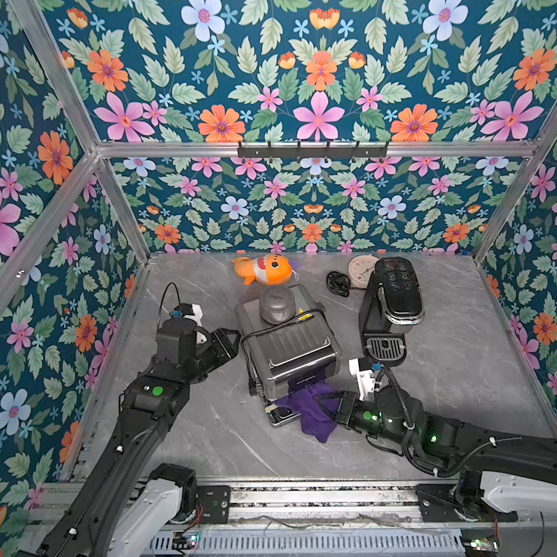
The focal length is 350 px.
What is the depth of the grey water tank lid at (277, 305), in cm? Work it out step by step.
Actual size ~ 8.3 cm
Opposite edges: (277, 285), (277, 325)
Size in the image = 325 - 285 = 40 px
Depth = focal length * actual size / size in the image = 350 * 8.3 / 40 = 72.6 cm
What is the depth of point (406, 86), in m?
0.84
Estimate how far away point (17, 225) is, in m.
0.72
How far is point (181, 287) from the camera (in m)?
1.15
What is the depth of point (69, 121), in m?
0.87
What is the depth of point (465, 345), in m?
1.01
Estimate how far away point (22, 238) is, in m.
0.72
